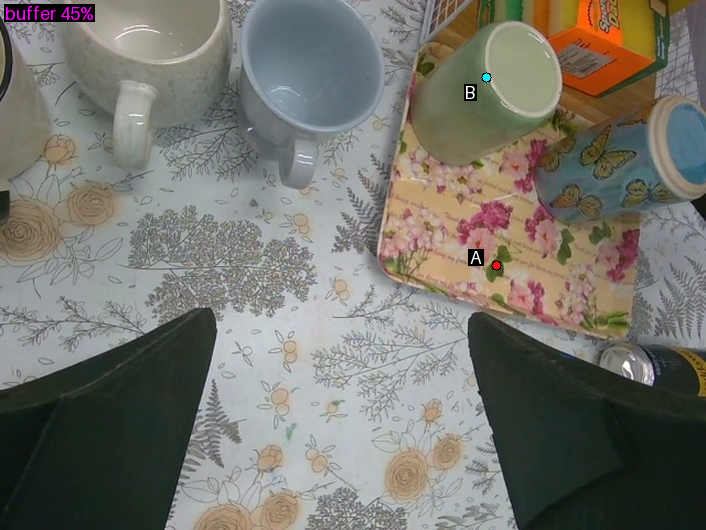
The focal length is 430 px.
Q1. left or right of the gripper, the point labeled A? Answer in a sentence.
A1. For alignment with the point labeled A, the direction of travel is right.

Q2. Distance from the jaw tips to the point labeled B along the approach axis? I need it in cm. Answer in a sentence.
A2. To be level with the point labeled B, the gripper must still advance 20.6 cm.

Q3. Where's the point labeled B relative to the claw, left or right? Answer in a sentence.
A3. With the gripper as reference, the point labeled B sits to the right.

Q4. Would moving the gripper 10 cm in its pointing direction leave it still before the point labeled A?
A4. Yep.

